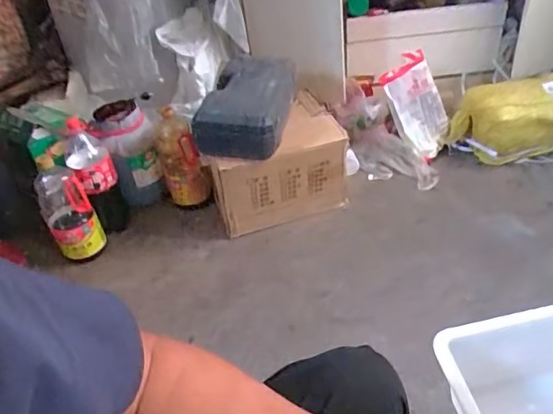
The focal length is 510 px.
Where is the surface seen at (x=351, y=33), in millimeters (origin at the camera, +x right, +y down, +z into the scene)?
(208, -477, 1428)

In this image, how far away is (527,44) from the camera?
5.085 ft

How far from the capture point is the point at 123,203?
1.389 meters

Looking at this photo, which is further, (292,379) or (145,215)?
(145,215)

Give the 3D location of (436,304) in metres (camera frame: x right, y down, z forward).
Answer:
(0.363, 0.220, 1.126)

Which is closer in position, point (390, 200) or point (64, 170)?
point (64, 170)

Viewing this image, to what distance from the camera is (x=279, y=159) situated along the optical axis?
1221 mm

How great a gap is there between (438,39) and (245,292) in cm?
94.1

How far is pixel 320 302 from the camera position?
3.933 feet

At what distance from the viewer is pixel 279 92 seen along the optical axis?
1.182 m

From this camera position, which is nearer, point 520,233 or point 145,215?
point 520,233

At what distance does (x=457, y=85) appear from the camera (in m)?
1.638

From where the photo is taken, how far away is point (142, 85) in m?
1.419

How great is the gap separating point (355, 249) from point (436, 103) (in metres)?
0.486

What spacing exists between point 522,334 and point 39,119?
122.4 cm

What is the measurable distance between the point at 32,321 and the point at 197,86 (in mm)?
1311

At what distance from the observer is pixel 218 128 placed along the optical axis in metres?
1.186

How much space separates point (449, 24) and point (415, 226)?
0.615 metres

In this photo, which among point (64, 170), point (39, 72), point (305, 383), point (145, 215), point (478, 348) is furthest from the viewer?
point (39, 72)

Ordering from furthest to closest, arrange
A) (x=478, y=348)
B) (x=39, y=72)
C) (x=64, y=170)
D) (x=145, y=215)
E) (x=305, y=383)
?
(x=39, y=72) → (x=145, y=215) → (x=64, y=170) → (x=478, y=348) → (x=305, y=383)

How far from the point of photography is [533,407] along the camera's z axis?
25.37 inches

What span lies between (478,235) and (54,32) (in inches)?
50.13

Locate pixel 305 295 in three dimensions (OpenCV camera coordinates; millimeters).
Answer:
(71, 213, 1216)
